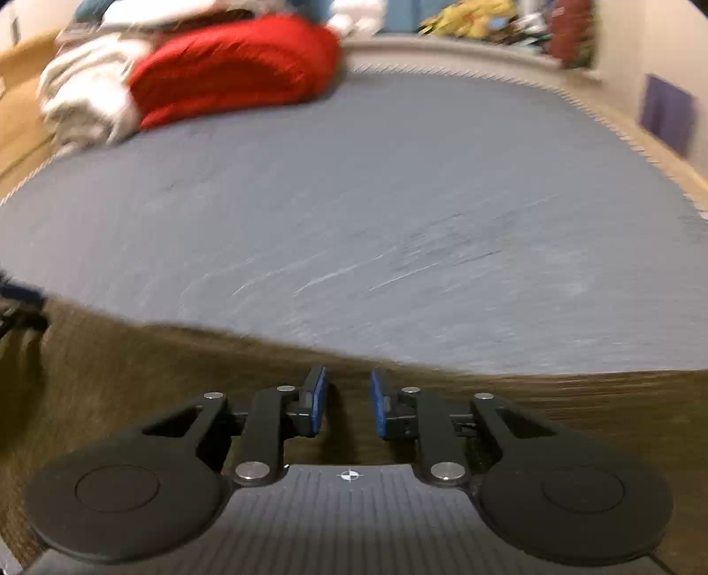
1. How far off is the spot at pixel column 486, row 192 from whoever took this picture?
Close to 14.7 inches.
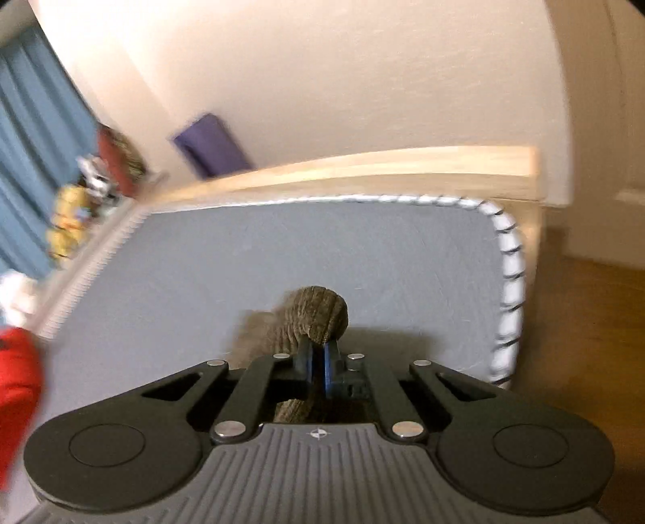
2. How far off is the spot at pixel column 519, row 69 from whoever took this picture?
Close to 18.0 inches.
